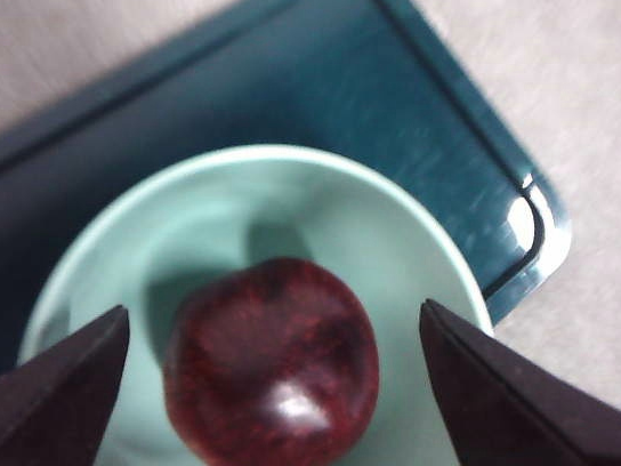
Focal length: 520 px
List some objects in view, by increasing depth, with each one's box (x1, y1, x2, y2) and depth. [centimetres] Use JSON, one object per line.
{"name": "dark red plum", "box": [163, 258, 379, 466], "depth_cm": 13.1}
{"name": "light green bowl", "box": [19, 145, 491, 466], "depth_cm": 18.6}

